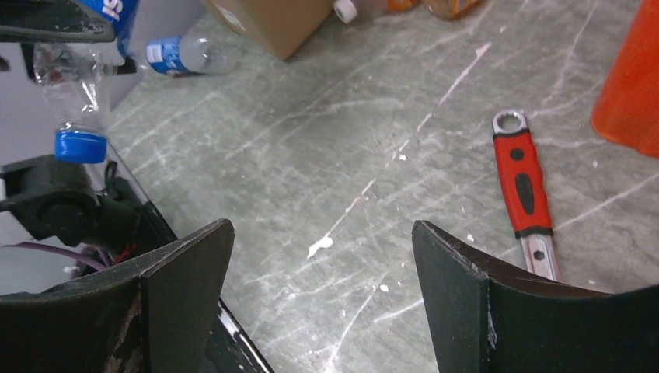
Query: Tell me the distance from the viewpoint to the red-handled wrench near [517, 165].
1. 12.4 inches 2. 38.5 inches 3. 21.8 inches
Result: 1. 12.4 inches
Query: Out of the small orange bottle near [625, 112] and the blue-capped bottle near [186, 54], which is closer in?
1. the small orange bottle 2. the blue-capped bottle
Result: 1. the small orange bottle
